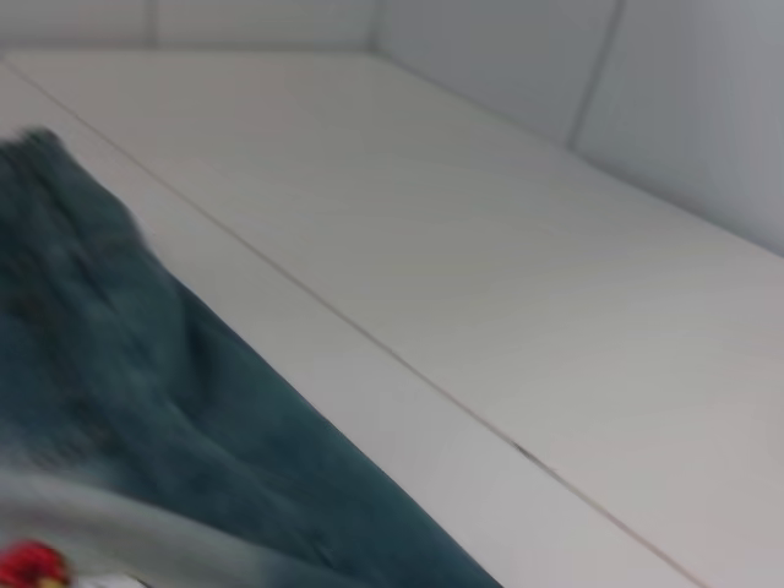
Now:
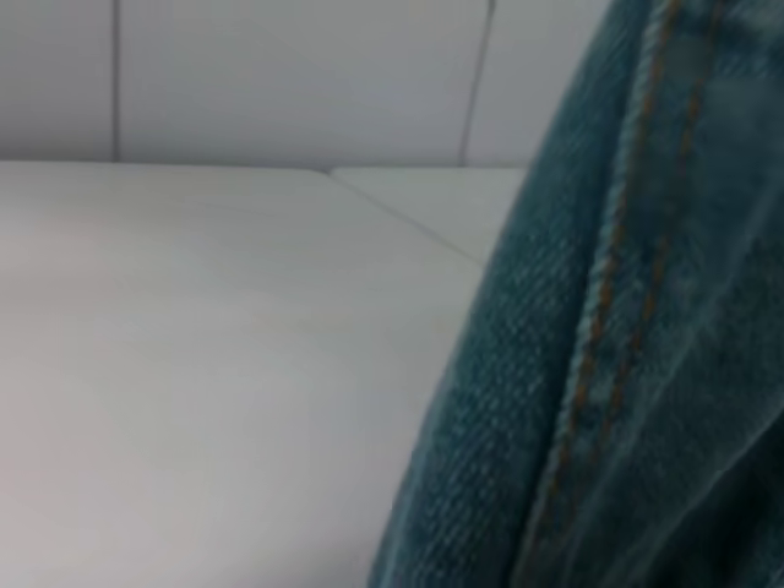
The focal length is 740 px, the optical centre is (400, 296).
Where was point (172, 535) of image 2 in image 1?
out of view
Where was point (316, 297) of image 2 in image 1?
out of view
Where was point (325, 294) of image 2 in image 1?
out of view
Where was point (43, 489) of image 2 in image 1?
out of view
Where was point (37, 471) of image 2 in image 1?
out of view
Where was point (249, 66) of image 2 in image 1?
out of view
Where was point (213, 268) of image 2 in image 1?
out of view
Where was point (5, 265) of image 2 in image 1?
out of view
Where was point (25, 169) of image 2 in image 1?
out of view
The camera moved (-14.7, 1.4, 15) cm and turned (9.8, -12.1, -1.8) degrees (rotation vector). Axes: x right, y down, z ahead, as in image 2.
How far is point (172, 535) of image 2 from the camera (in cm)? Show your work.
Same point in image 1: out of view, so can't triangulate
Estimated depth ~ 24.3 cm
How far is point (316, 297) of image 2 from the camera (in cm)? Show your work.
Same point in image 1: out of view, so can't triangulate
Estimated depth ~ 44.8 cm
